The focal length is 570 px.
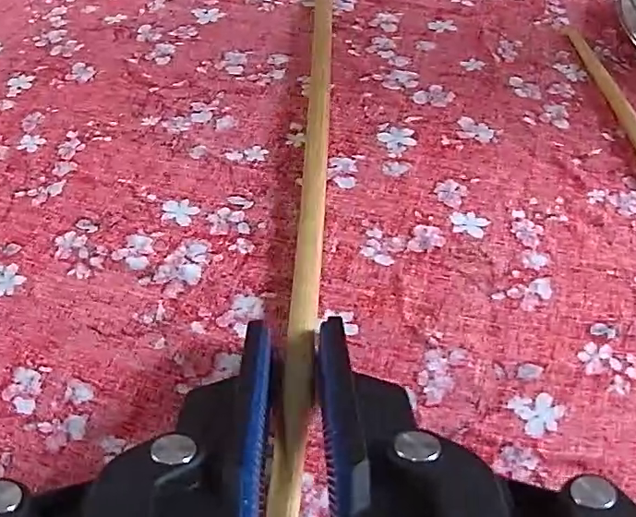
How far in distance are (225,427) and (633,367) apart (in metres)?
0.101

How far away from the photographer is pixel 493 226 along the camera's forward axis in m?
0.150

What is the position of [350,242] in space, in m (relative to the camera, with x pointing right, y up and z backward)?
(0.008, 0.004, -0.148)

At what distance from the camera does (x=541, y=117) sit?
0.174 meters

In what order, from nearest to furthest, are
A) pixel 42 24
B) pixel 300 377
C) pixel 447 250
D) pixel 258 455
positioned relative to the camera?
1. pixel 258 455
2. pixel 300 377
3. pixel 447 250
4. pixel 42 24

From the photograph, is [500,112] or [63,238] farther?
[500,112]

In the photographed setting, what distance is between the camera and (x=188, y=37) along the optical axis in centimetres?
20.0

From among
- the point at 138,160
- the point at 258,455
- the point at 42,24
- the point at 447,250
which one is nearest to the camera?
the point at 258,455

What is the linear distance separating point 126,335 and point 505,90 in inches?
5.62

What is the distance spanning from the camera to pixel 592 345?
13.0 centimetres

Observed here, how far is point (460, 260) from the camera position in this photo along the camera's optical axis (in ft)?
0.474

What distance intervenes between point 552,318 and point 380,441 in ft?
0.238

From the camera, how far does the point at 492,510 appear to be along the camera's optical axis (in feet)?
0.215

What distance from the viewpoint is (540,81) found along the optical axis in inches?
7.24

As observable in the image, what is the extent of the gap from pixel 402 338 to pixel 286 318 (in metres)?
0.028

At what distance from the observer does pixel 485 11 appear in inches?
8.16

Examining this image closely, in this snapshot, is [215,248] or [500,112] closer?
[215,248]

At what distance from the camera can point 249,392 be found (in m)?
0.093

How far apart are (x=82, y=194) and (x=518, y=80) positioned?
0.149m

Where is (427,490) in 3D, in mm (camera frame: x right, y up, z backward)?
(15, -31, -71)

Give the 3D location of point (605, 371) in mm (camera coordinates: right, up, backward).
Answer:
(70, -29, -126)

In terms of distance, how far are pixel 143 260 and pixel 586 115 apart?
0.487 ft

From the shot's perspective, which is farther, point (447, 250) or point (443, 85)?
point (443, 85)
